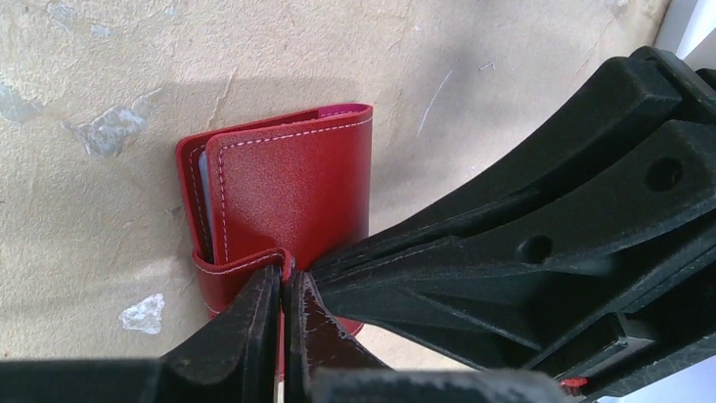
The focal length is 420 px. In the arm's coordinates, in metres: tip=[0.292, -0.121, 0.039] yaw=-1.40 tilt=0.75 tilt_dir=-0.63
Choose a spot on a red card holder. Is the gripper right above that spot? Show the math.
Red card holder: pixel (288, 162)
Where the gripper would land: (285, 279)
Gap right in the image ~ 0.005 m
Gap up in the image ~ 0.040 m
Image right, in the arm's axes = (cos(yaw), sin(yaw)) = (cos(-1.40), sin(-1.40)) = (0.170, -0.985)
Image up, in the arm's axes = (-sin(yaw), cos(yaw)) = (0.985, 0.170)
Move = gap right * image right + gap up * image up = 0.005 * (0.170, -0.985) + 0.040 * (0.985, 0.170) = (0.040, 0.002) m
Target = tip + move = (0.292, -0.121) + (0.040, 0.002) = (0.332, -0.119) m
Length of the move = sqrt(0.040**2 + 0.002**2) = 0.040 m
Lined up (within 0.02 m)? 0.040 >= 0.02, so no
